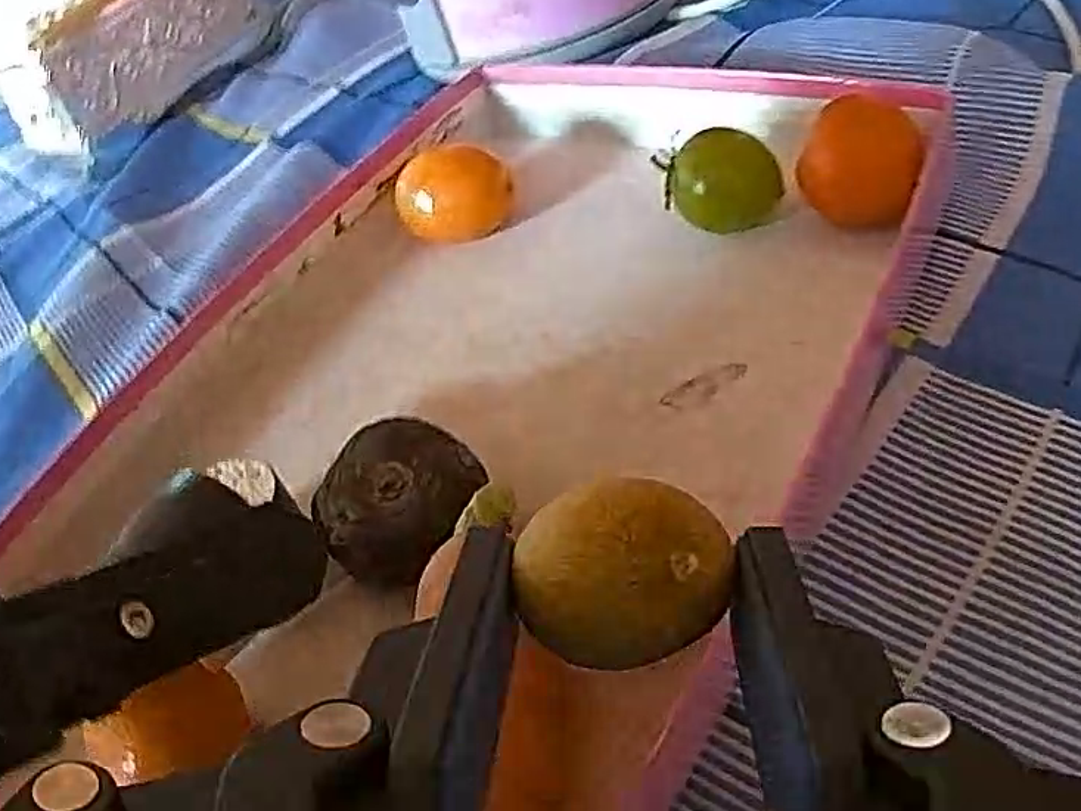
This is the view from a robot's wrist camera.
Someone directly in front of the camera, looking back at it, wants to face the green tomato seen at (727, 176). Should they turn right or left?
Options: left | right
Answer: left
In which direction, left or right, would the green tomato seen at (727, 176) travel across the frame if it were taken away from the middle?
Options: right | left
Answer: right
